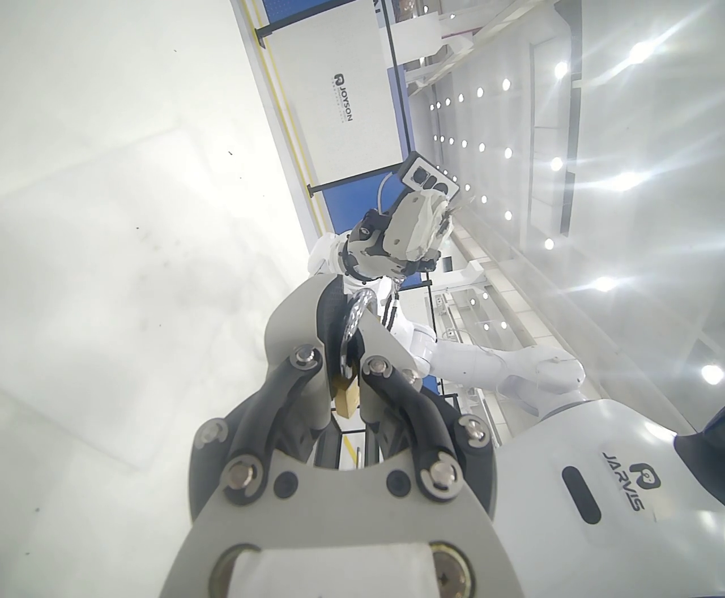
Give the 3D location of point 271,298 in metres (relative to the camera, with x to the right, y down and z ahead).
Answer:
(-0.145, -0.001, 0.486)

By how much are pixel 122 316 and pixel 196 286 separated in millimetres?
92

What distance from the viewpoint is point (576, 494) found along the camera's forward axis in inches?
13.20

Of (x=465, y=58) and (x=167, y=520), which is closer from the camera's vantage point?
(x=167, y=520)

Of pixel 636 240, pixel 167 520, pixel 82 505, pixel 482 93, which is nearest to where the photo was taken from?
pixel 82 505

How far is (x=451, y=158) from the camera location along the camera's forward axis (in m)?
7.081

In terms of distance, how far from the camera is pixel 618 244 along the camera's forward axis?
11.331 feet

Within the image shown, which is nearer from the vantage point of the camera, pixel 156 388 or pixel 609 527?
pixel 156 388

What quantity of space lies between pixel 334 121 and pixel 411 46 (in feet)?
13.099

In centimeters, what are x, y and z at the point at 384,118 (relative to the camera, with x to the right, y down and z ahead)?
(31.4, -176.7, 260.2)

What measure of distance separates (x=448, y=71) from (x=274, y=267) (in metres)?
7.935

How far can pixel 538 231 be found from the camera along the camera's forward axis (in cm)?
498.6

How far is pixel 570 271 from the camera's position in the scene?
172.12 inches

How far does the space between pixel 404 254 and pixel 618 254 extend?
4.872 m

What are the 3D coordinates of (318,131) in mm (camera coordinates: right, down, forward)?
(-350, -1716, 2732)

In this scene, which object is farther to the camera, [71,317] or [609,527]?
[609,527]

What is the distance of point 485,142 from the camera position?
5934 mm

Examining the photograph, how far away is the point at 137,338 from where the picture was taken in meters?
0.221

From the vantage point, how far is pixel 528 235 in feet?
17.329

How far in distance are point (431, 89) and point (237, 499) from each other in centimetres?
827.6

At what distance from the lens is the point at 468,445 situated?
7.5cm

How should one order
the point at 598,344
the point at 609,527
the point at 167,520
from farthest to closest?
the point at 598,344
the point at 609,527
the point at 167,520

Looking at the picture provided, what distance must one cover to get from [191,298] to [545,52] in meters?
6.134
